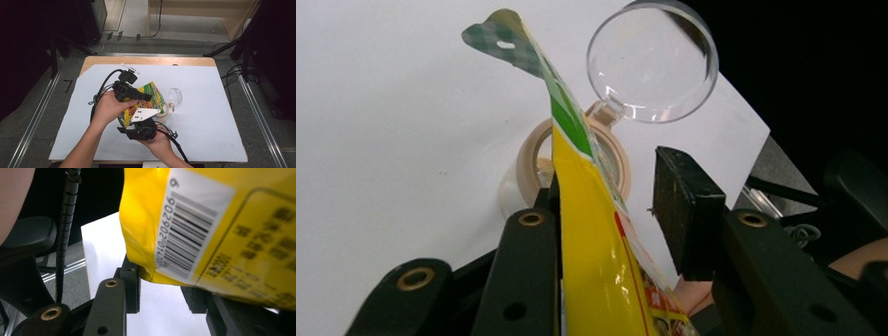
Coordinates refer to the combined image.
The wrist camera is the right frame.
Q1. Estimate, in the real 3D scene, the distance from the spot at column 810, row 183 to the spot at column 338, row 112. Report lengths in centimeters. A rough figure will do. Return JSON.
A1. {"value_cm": 154}

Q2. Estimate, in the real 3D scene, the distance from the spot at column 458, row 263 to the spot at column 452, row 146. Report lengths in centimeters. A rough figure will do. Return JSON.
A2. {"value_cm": 10}

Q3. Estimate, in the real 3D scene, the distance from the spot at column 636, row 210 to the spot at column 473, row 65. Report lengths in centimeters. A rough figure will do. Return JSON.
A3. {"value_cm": 22}

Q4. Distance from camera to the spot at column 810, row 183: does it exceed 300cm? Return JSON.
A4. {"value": false}

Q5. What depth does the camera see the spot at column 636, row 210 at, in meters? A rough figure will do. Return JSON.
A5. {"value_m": 0.32}

